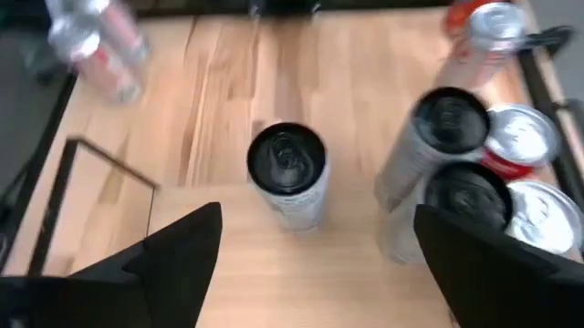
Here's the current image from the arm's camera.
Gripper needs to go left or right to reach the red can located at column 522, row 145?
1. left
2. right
2

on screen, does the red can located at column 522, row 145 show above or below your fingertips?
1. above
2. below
1

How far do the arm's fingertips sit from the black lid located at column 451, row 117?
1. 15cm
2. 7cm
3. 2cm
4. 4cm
1

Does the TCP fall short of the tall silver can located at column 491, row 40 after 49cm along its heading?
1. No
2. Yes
1

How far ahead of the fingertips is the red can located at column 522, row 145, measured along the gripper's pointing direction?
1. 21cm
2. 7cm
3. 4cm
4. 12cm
4

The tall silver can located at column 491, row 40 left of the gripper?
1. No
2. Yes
1

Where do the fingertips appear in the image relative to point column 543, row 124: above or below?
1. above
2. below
2

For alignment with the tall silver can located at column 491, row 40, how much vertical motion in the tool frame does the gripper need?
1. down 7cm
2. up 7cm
2

